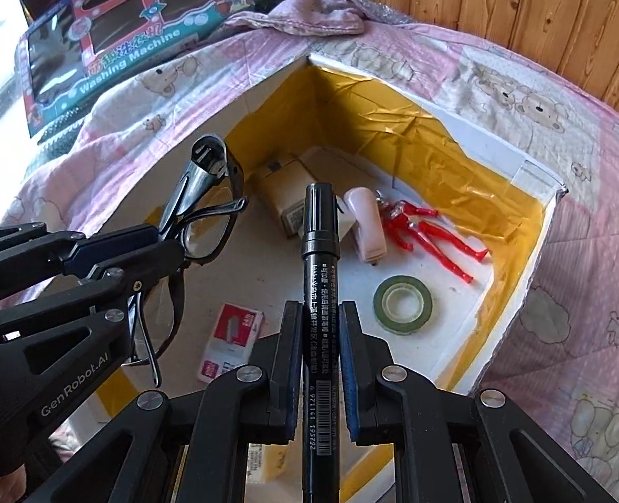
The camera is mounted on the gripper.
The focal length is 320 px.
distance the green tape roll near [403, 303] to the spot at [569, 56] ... 0.470 m
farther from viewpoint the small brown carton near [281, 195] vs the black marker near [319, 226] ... The small brown carton
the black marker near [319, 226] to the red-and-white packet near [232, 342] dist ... 0.157 m
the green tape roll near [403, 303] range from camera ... 0.254 m
